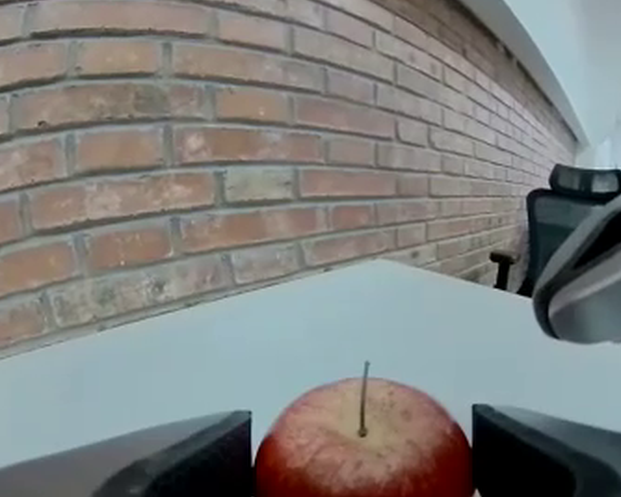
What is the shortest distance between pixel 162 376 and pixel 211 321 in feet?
0.36

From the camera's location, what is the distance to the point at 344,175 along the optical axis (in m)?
0.50

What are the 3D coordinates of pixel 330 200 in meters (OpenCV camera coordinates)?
(0.033, -0.085, 0.490)

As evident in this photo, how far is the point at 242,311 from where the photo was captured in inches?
14.37

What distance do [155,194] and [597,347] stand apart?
54.4 centimetres

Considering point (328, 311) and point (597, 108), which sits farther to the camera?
point (597, 108)

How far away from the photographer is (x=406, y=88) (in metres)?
0.55

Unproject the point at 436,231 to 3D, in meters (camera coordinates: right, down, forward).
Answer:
(0.324, -0.049, 0.683)

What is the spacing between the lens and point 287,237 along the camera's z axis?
1.493 feet

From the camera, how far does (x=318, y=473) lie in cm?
6.8

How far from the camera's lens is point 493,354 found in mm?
219

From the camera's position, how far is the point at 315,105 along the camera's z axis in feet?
1.47

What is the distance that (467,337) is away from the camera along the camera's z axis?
256 millimetres

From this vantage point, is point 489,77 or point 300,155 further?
point 489,77

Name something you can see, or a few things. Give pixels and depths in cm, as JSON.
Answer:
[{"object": "apple", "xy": [367, 468], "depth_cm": 6.6}, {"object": "brick wall", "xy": [145, 149], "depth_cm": 33.1}]

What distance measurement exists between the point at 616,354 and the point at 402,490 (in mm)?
303

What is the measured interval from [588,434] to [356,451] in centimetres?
6.9

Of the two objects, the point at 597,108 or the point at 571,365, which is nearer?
the point at 571,365
